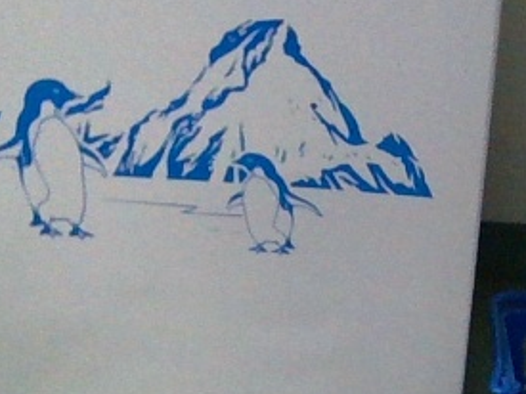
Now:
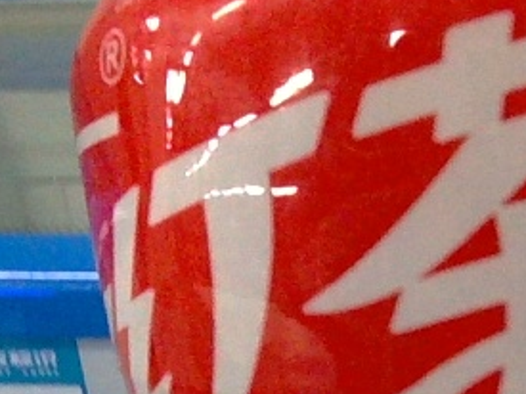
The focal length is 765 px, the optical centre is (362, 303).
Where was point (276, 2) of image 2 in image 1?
out of view
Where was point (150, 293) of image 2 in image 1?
out of view
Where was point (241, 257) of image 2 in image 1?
out of view
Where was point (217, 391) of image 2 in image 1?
out of view
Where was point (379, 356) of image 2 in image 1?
out of view
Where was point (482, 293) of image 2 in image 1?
out of view
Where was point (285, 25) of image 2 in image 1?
out of view
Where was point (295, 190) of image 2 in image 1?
out of view
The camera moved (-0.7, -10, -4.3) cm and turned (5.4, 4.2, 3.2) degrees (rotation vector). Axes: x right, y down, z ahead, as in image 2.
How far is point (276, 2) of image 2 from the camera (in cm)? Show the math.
Same point in image 1: out of view, so can't triangulate
Estimated depth ~ 5.6 cm
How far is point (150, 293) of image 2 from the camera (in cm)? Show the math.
Same point in image 1: out of view, so can't triangulate
Estimated depth ~ 6.5 cm
